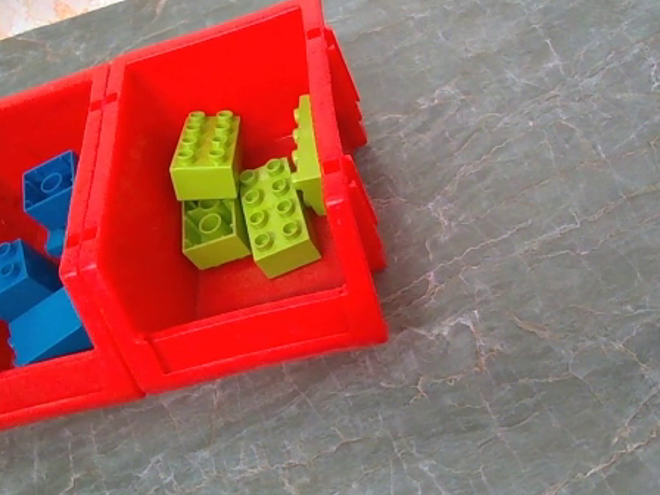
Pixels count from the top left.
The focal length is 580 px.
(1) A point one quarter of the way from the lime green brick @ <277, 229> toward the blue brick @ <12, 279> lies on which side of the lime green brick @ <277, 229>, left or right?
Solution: left
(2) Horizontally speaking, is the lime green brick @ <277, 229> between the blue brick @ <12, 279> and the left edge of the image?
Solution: no
